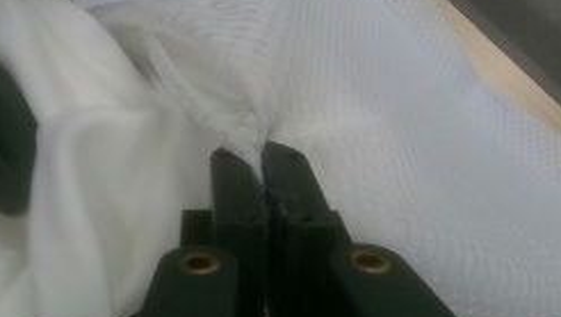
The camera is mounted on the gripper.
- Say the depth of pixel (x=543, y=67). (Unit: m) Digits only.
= 1.567
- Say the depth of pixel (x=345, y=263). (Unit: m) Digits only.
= 0.071
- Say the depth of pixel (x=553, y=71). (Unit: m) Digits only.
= 1.576
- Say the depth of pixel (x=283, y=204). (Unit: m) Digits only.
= 0.083
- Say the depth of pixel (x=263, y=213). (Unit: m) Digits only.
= 0.081
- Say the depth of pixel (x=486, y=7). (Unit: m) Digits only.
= 1.622
